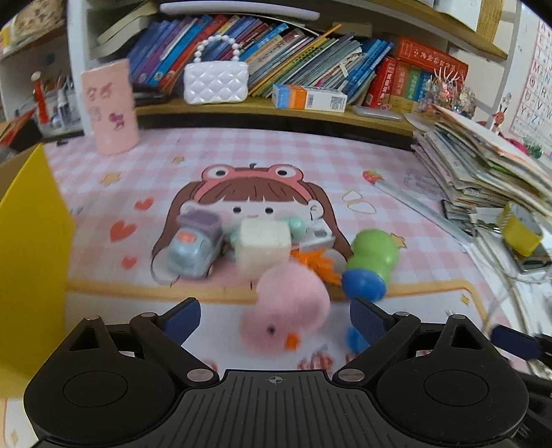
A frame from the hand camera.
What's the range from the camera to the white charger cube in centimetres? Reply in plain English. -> I can't spot any white charger cube.
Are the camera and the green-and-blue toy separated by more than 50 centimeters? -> no
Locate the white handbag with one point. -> (216, 84)
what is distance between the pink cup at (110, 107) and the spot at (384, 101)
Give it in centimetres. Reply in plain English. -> Best guess: 57.6 centimeters.
